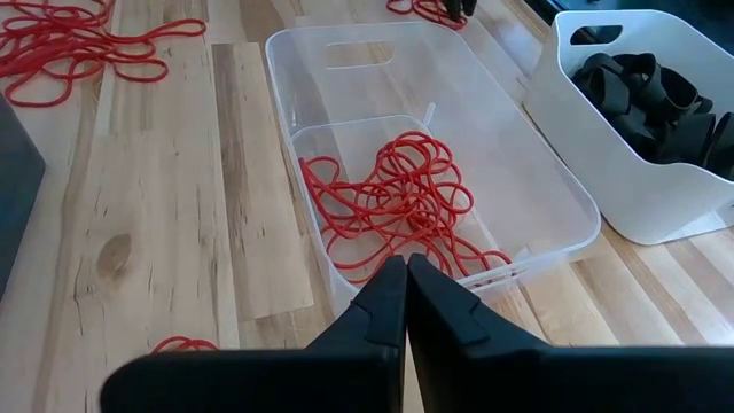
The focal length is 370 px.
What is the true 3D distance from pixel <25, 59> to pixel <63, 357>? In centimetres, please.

Roughly 26.5 cm.

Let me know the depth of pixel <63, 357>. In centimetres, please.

Estimated at 18.6 cm.

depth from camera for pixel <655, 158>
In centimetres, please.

Maybe 26.5 cm.

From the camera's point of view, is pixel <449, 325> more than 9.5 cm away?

No

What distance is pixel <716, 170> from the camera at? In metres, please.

It's roughly 0.257 m from the lens.

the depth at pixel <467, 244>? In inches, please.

It's 10.0 in away.

